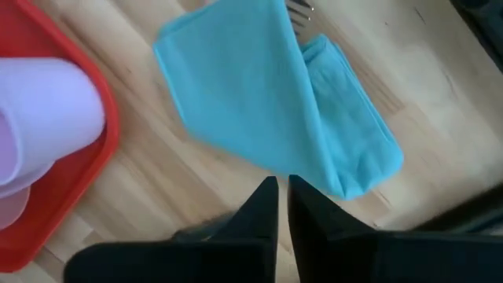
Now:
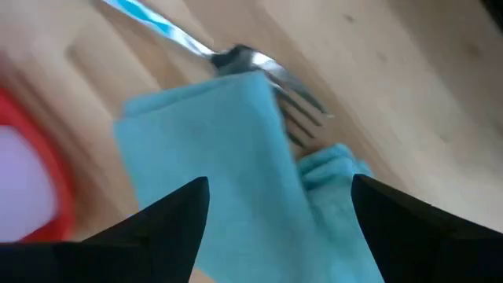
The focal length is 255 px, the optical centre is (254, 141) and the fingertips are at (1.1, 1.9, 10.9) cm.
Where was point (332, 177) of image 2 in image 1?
[317, 54]
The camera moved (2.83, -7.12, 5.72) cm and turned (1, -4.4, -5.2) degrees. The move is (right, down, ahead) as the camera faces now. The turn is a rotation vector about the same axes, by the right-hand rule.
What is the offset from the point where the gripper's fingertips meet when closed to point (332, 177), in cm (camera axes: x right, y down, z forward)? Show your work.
Same point in image 1: (317, 54)
Lens distortion: small
Without the rotation = (317, 54) rotated by (-1, 4.4, 5.2) degrees = (345, 64)
Disparity in y = 64 - 177 = -113 px
Pixels from centre = 64 - 141 = -77 px
Depth = (focal length × move down - pixels from centre × move ahead) / disparity = (255 × (-7.12) - (-77) × 5.72) / (-113) = (-1815.6 - (-440.44)) / (-113) = -1375.16 / (-113) = 12.2 cm
Right of the camera = (x - centre x) × depth / focal length = (332 - 254) × 12.2 / 255 = 3.7 cm
Down from the camera = (y - centre y) × depth / focal length = (177 - 141) × 12.2 / 255 = 1.7 cm
From the fingertips = (right, down, depth) - fingertips = (3.7, 1.7, 12.2) - (1.1, 1.9, 10.9) = (2.6, -0.2, 1.3) cm
Between the fingers? maybe
